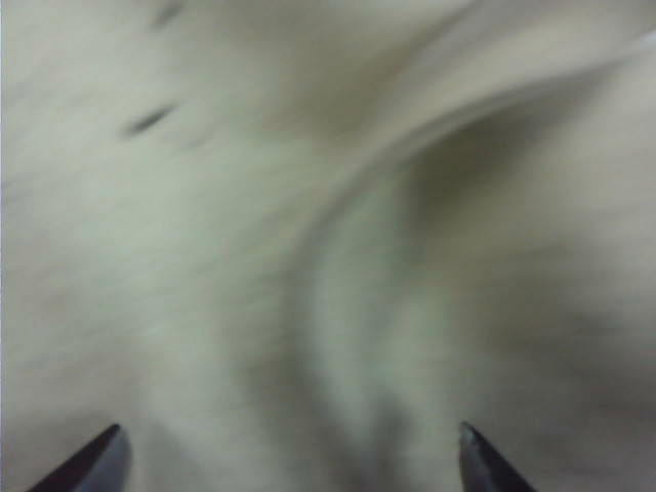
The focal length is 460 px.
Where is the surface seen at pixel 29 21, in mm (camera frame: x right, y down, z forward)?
(-86, -64, 130)

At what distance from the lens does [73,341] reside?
0.443 ft

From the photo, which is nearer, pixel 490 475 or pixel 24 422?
pixel 490 475

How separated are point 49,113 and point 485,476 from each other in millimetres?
144

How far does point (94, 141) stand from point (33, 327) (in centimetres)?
5.6

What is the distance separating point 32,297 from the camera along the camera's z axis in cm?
13.3

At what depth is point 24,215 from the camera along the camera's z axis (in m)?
0.133

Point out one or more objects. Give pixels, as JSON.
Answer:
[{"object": "bag", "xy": [255, 204]}]

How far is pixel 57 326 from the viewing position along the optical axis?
0.134 m

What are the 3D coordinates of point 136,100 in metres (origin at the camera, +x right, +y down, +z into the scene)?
(-0.058, -0.042, 0.135)

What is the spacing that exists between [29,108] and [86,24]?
2.9 centimetres

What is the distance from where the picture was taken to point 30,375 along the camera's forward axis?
0.133m

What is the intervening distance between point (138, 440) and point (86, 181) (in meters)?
0.077

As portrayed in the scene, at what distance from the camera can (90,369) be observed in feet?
0.446

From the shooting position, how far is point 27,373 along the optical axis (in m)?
0.133

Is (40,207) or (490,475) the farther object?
(40,207)

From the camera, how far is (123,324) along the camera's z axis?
0.137m
